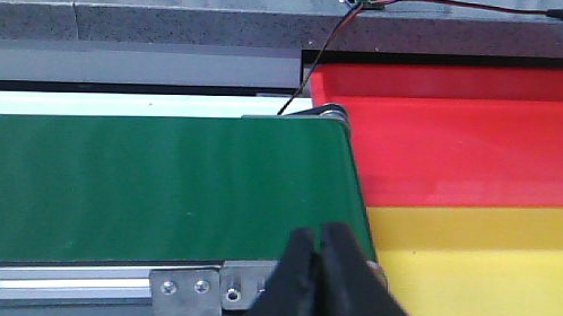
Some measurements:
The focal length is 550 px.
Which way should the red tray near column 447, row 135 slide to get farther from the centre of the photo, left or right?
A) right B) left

A

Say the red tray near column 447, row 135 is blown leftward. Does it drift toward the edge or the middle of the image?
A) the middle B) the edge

A

